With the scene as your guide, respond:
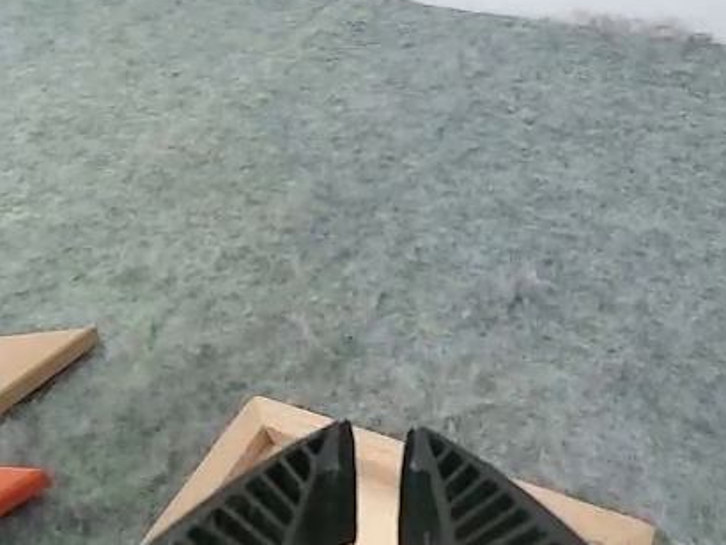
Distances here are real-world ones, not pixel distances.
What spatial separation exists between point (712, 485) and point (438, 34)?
32.5 centimetres

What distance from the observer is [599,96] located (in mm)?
407

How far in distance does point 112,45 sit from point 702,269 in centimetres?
38.2

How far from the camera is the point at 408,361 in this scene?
28.2cm

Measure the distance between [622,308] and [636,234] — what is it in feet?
0.15

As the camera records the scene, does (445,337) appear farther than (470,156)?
No

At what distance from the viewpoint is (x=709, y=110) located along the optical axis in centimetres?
38.7

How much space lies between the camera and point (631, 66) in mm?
426

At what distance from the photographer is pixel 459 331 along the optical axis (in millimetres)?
291

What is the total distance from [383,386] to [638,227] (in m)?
0.13

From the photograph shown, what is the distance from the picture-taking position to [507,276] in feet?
1.02

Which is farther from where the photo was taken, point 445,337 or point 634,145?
point 634,145

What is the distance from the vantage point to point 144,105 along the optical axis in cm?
44.9

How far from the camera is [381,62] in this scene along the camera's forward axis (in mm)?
457

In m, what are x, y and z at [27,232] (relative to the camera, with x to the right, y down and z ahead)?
(-0.149, -0.018, 0.367)

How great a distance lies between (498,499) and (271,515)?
1.21 inches

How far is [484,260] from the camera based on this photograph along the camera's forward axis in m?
0.32

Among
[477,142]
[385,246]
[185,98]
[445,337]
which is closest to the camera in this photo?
[445,337]

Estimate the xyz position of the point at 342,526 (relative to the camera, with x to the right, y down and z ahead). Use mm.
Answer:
(-3, 38, 119)

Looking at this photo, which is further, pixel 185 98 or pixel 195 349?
pixel 185 98

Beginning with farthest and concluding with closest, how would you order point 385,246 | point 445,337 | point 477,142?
point 477,142 → point 385,246 → point 445,337

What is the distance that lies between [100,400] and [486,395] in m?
0.13

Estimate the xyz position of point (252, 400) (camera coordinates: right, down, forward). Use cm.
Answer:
(-3.5, 4.1, 25.5)
